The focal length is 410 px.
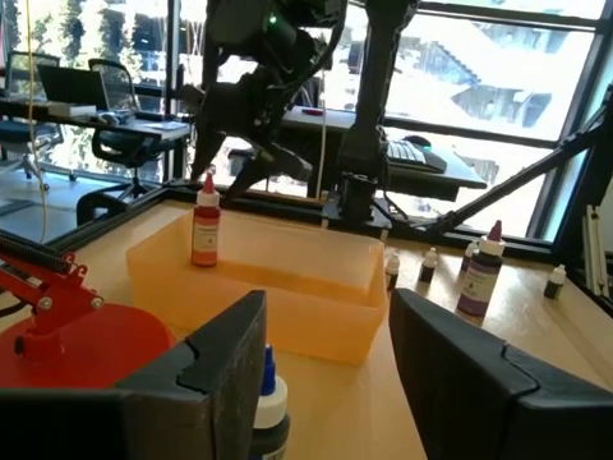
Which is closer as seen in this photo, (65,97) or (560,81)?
(65,97)

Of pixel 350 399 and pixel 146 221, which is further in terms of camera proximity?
pixel 146 221

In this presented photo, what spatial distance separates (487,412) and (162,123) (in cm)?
233.2

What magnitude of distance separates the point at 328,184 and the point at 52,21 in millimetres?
3225

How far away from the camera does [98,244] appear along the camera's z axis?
549mm

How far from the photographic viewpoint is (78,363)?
290mm

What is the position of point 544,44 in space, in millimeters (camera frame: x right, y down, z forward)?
(1763, -1381, 3180)

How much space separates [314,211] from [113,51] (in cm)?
316.7

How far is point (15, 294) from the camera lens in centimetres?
26.2

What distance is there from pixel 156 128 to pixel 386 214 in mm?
1566

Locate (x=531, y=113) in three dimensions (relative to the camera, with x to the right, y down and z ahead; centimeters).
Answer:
(174.7, -91.0, 332.5)

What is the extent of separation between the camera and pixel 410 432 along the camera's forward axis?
322 mm

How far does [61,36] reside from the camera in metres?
3.130

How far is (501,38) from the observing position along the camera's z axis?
314.7 centimetres

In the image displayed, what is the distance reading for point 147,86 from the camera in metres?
3.280

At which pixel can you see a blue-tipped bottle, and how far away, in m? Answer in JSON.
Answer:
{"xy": [268, 406], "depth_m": 0.199}

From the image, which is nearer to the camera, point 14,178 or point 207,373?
point 207,373

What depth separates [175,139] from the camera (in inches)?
79.96
